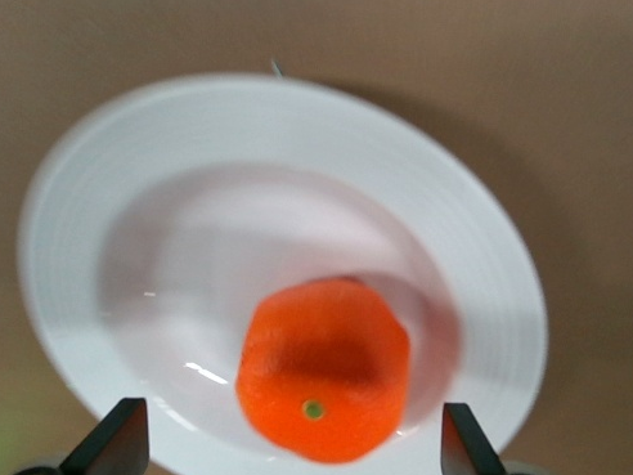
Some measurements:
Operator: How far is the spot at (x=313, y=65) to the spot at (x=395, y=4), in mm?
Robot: ~35 mm
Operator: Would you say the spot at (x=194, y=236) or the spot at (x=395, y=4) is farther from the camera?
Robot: The spot at (x=194, y=236) is more distant.
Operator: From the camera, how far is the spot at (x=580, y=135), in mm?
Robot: The depth is 169 mm.
